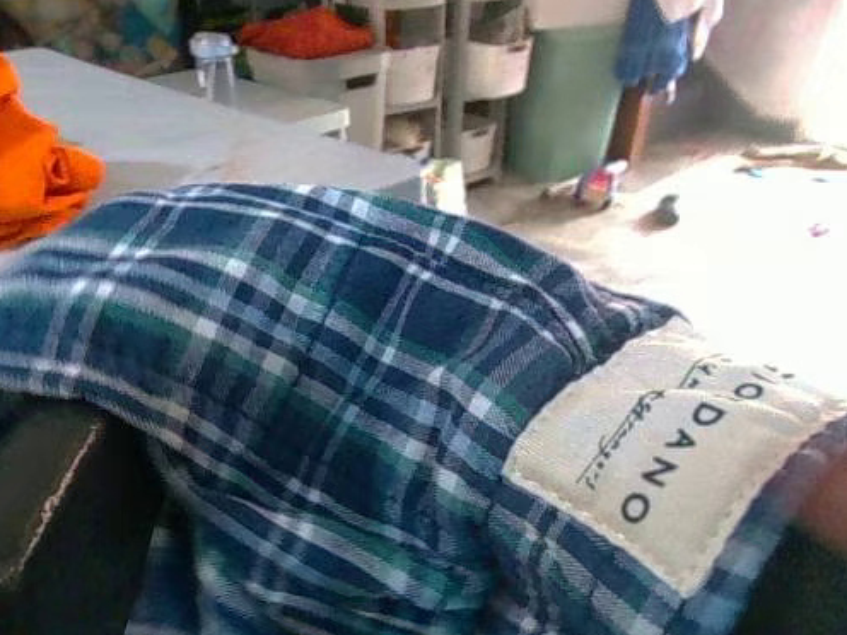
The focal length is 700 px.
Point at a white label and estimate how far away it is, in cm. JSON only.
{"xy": [656, 449], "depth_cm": 6.9}
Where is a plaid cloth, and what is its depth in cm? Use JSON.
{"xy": [335, 359], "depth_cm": 8.4}
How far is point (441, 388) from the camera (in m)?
0.082
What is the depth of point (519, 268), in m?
0.090
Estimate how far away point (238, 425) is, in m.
0.080
